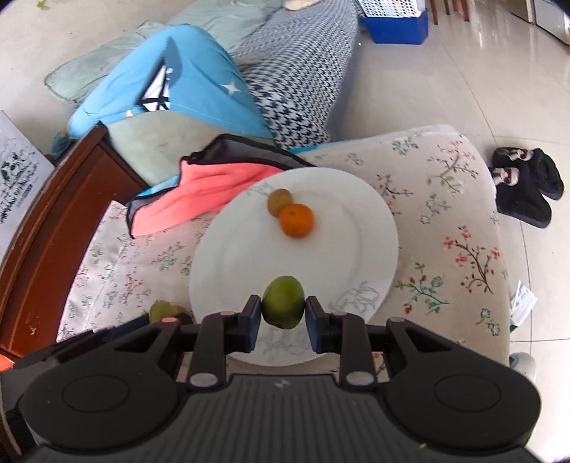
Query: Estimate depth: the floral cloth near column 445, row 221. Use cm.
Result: 20.1 cm.
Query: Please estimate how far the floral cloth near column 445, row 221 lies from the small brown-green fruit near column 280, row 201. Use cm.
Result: 15.7 cm.
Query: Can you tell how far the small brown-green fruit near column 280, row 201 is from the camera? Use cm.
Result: 25.7 cm.
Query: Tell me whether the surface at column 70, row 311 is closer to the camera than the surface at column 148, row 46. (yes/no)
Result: No.
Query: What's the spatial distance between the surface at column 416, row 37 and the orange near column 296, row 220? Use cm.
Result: 157.1 cm.
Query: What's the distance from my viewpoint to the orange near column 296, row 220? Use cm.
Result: 23.6 cm.
